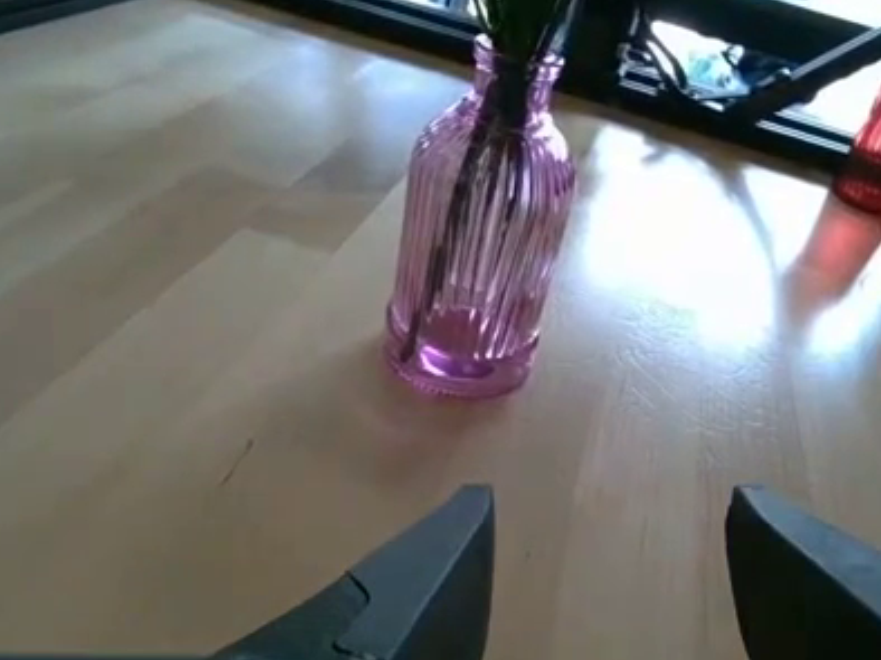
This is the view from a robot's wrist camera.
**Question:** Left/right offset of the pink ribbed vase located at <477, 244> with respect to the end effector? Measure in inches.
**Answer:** 1.1 left

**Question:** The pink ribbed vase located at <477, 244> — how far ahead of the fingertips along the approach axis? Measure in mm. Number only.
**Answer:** 173

